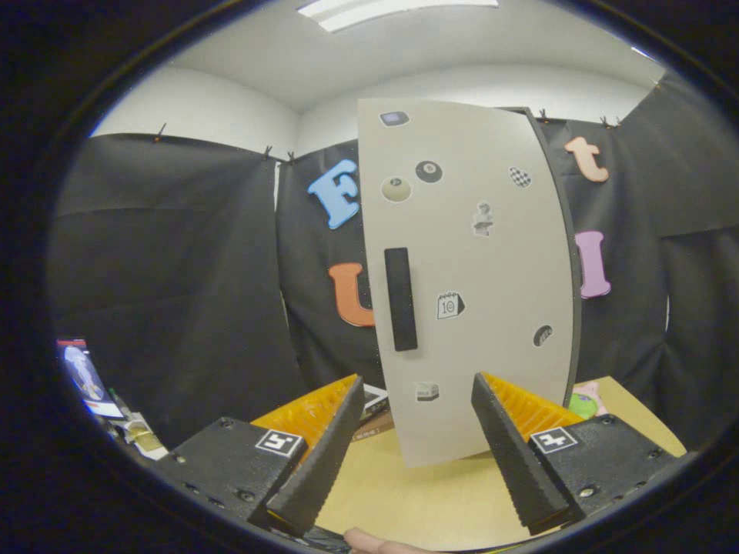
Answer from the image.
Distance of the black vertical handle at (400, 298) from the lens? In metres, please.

0.318 m

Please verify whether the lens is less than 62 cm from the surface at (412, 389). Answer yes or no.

Yes

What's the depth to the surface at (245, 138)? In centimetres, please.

155.4 cm

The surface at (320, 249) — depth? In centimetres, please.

115.8 cm

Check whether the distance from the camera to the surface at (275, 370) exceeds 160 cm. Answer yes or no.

No

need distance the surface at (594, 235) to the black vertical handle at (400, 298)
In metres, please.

1.054 m

